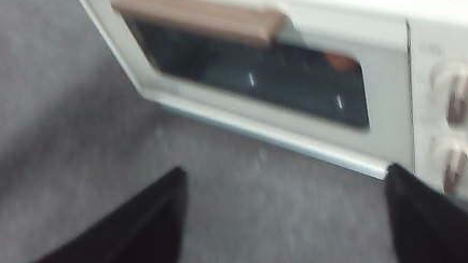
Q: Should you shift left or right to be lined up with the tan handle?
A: It's left for the tan handle.
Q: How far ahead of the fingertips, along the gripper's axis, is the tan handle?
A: 19.6 cm more.
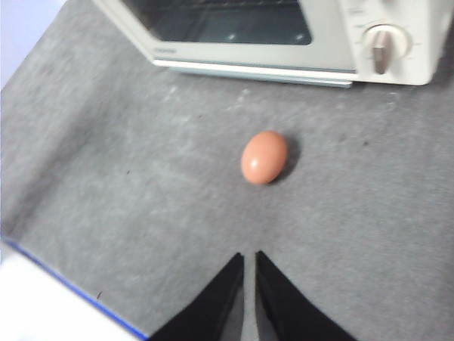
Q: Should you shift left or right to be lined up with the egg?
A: It's right for the egg.
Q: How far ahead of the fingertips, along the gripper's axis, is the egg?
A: 21.3 cm more.
